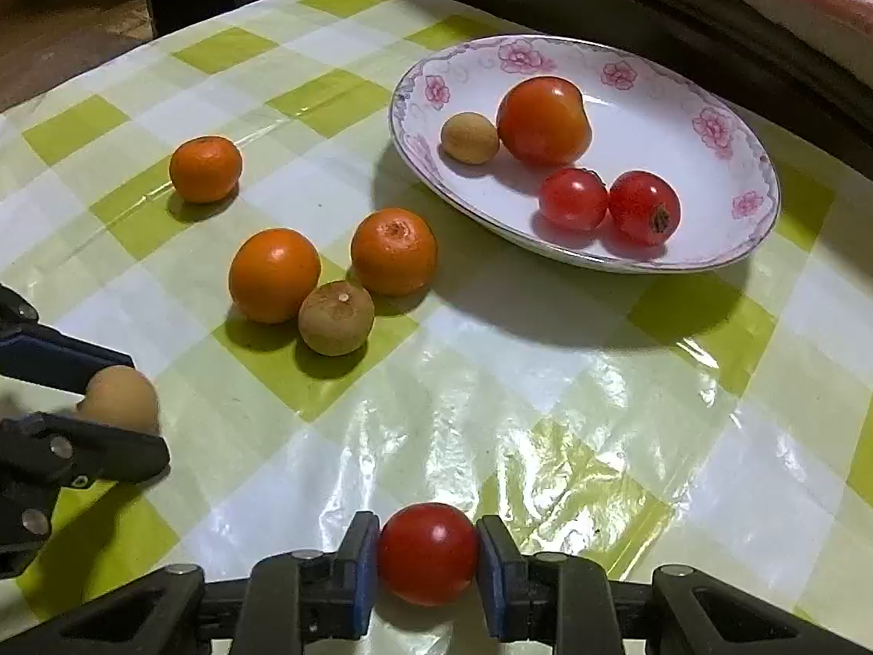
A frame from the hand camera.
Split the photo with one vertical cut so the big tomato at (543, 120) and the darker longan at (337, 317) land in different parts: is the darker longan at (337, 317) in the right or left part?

Left.

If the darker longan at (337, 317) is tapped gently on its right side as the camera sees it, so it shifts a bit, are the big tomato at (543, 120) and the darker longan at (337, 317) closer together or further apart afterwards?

Further apart.

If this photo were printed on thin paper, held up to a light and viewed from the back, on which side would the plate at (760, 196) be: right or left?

Left.

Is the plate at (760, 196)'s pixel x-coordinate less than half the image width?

No.

